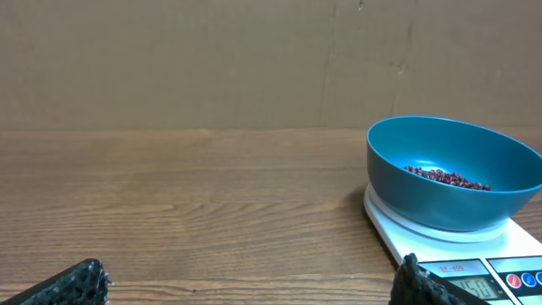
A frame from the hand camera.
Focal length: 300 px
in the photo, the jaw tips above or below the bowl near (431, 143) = below
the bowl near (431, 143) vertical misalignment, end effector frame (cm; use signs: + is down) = 7.0
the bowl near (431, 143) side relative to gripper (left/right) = right
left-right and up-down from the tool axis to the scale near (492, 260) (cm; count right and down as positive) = [22.7, 13.1]
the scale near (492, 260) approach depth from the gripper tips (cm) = 14.8
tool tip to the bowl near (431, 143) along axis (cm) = 29.5
